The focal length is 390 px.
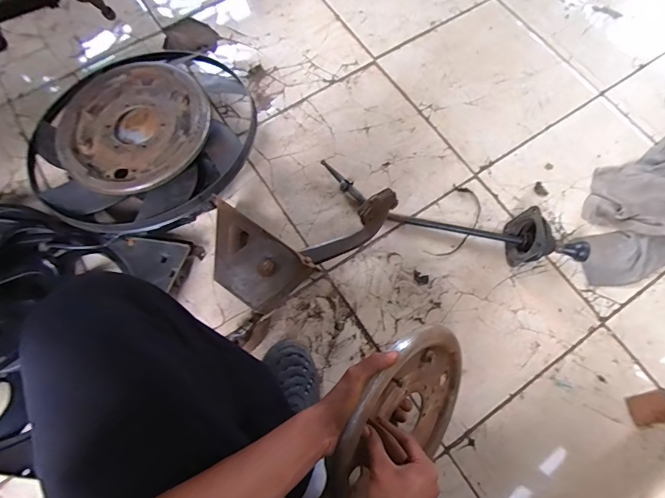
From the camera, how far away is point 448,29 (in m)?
0.960

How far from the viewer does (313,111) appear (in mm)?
924

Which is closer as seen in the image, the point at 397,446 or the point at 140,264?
the point at 397,446

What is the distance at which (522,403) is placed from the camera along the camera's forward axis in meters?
0.689

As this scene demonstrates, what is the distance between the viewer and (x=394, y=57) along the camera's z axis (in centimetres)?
94.8

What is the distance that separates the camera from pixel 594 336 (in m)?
0.715

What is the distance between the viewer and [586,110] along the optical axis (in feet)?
2.834

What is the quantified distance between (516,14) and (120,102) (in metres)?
0.929

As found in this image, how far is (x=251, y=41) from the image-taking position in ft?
3.206

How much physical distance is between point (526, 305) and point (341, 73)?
67.4cm

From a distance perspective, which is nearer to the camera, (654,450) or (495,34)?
(654,450)

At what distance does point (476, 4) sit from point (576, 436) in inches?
39.72

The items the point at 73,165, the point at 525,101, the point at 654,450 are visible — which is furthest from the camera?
the point at 525,101

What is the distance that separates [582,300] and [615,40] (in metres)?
0.674

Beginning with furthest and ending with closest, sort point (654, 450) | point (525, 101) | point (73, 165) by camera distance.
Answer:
point (525, 101) > point (73, 165) > point (654, 450)

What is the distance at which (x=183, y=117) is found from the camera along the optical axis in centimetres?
79.4

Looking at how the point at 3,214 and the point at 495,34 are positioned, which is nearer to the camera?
the point at 3,214

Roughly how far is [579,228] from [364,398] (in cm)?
61.1

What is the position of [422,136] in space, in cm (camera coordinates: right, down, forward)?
(20.7, -25.6, 88.2)

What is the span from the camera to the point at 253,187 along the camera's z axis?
0.870 metres

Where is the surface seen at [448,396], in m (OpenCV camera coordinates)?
(0.200, 0.254, 0.659)

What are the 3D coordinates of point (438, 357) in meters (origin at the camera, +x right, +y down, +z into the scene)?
(0.169, 0.172, 0.609)

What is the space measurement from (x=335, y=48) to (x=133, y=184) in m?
0.560
